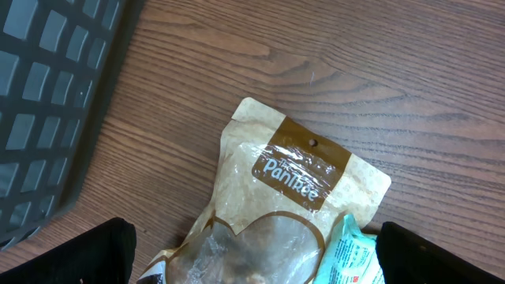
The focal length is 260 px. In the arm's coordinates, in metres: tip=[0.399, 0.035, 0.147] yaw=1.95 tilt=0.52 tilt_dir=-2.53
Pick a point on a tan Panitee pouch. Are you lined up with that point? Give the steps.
Tan Panitee pouch: pixel (293, 181)
Where the gripper would land: (271, 188)
Offset right in the picture: about 0.018 m
Offset up in the picture: about 0.006 m
Picture right, in the arm's axes = (cos(yaw), sin(yaw)) = (cos(1.95), sin(1.95)) = (-0.370, 0.929)
Picture up, in the arm's axes = (-sin(yaw), cos(yaw)) = (-0.929, -0.370)
Move = offset right * picture right + offset up * picture up = 0.018 * (-0.370, 0.929) + 0.006 * (-0.929, -0.370) = (-0.012, 0.015) m
Goal = tip + move = (0.399, 0.035) + (-0.012, 0.015) = (0.387, 0.050) m
Length of the move = sqrt((-0.012)^2 + 0.015^2) = 0.019 m
Lined up (within 0.02 m)? 0.019 < 0.02, so yes
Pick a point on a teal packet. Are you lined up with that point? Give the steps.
Teal packet: pixel (349, 265)
Where the gripper would land: (271, 188)
Offset right in the picture: about 0.063 m
Offset up in the picture: about -0.060 m
Picture right, in the arm's axes = (cos(yaw), sin(yaw)) = (cos(1.95), sin(1.95)) = (-0.370, 0.929)
Picture up, in the arm's axes = (-sin(yaw), cos(yaw)) = (-0.929, -0.370)
Move = offset right * picture right + offset up * picture up = 0.063 * (-0.370, 0.929) + (-0.060) * (-0.929, -0.370) = (0.032, 0.081) m
Goal = tip + move = (0.399, 0.035) + (0.032, 0.081) = (0.431, 0.116) m
Length of the move = sqrt(0.032^2 + 0.081^2) = 0.087 m
Lined up (within 0.02 m)? 0.087 >= 0.02, so no
